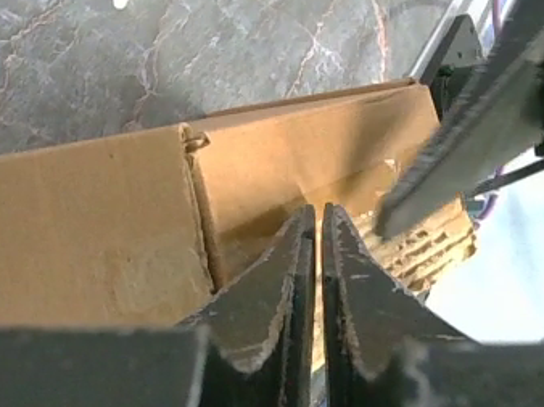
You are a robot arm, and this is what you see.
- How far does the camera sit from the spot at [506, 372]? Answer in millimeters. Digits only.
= 34
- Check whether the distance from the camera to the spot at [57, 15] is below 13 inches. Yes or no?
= Yes.
